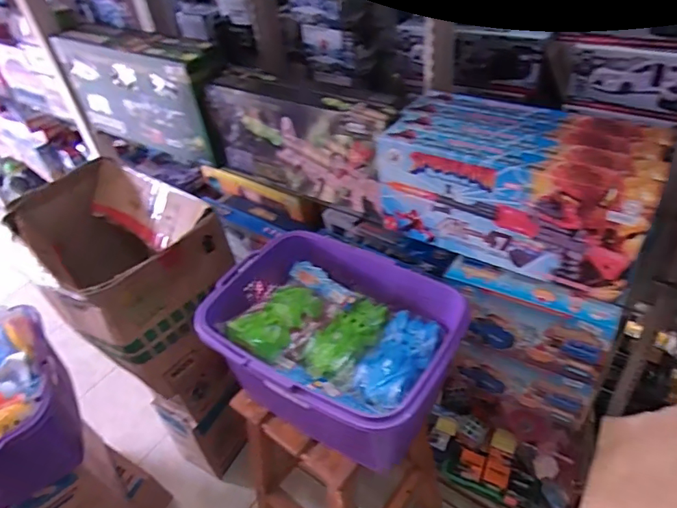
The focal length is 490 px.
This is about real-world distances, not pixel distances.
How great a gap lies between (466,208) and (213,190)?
2.600ft

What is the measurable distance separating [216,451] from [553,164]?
122.3 cm

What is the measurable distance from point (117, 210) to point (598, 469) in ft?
3.706

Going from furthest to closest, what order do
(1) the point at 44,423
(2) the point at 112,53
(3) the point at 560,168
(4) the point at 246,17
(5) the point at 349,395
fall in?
(4) the point at 246,17
(2) the point at 112,53
(1) the point at 44,423
(5) the point at 349,395
(3) the point at 560,168

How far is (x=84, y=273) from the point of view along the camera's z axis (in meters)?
1.164

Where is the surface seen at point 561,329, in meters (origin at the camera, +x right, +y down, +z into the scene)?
(0.360, 0.122, 0.786)

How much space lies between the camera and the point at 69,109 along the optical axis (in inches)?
53.30

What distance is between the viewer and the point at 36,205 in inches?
41.65

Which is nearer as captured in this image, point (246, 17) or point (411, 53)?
point (411, 53)

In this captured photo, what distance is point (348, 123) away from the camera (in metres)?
0.849

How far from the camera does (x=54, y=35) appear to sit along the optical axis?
1.171m

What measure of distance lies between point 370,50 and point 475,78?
0.924 feet

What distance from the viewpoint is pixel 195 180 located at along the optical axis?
1.346m

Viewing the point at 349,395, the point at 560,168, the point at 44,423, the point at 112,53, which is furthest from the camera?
the point at 112,53

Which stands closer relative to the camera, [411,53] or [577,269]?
[577,269]

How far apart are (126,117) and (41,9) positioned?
28.8cm

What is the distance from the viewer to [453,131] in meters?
0.781

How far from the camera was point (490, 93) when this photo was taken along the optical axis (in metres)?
1.017

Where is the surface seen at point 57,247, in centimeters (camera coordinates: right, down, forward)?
(-62.3, -1.4, 107.6)

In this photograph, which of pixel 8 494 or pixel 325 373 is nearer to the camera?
pixel 325 373

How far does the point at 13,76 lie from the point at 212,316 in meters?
1.360

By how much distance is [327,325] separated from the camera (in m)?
0.862

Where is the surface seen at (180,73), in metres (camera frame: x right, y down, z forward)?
(-0.321, -0.369, 0.989)
